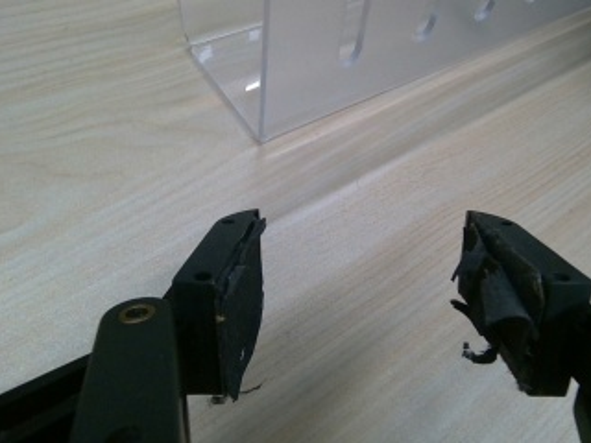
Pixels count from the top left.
<question>farther from camera: the surface at 200,344 than the surface at 523,159?</question>
<answer>no</answer>
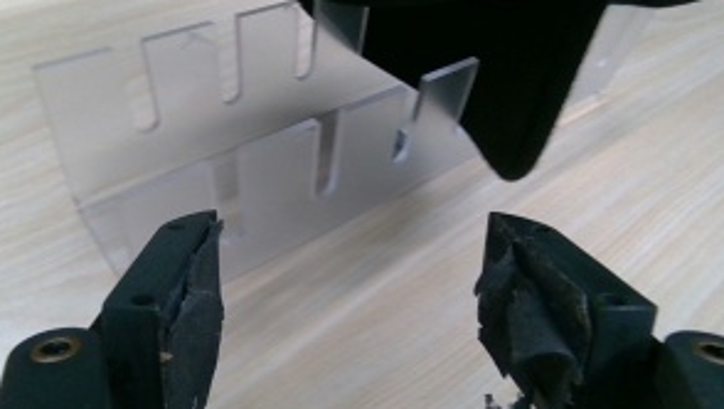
<question>farther from camera: the surface at 703,245 than the surface at 134,139?</question>
<answer>yes</answer>
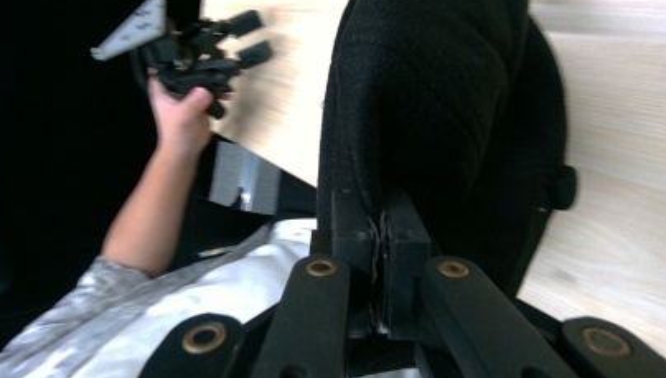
<question>farther from camera: the surface at 200,108 than the surface at 119,200?</question>
<answer>no</answer>
